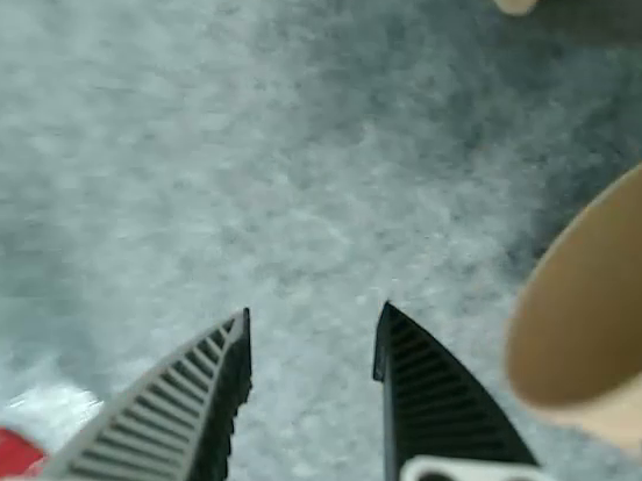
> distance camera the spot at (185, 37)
Roughly 184 millimeters
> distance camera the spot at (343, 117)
Roughly 176 millimeters
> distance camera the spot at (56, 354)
Roughly 231 millimeters
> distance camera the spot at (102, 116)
Roughly 202 millimeters
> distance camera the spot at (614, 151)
Roughly 168 millimeters
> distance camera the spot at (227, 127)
Roughly 187 millimeters
